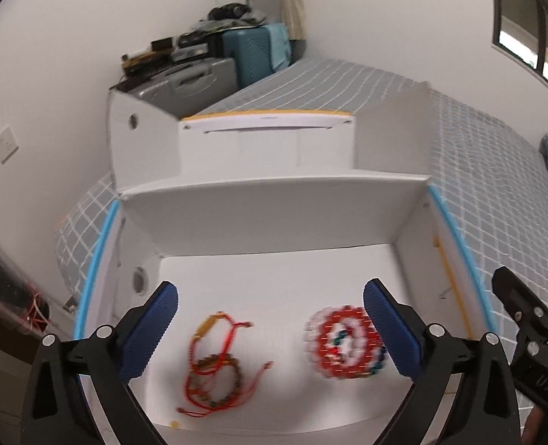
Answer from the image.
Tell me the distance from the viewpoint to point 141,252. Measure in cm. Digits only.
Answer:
23.8
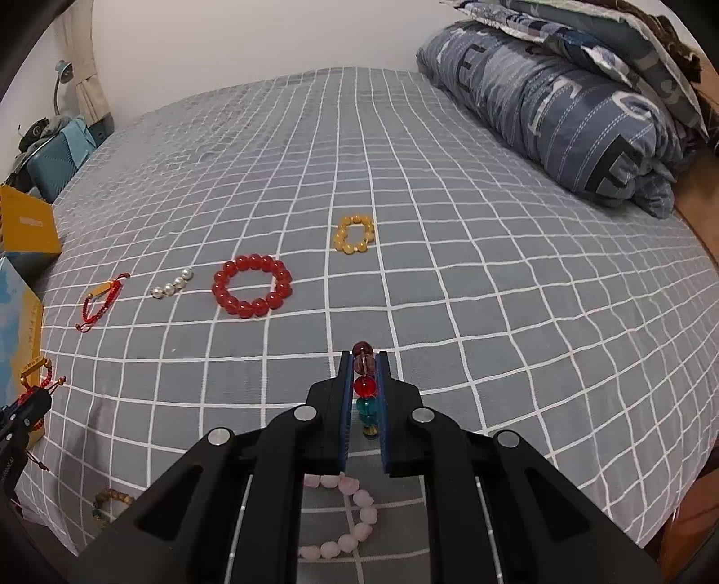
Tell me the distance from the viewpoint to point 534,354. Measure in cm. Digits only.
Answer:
19.3
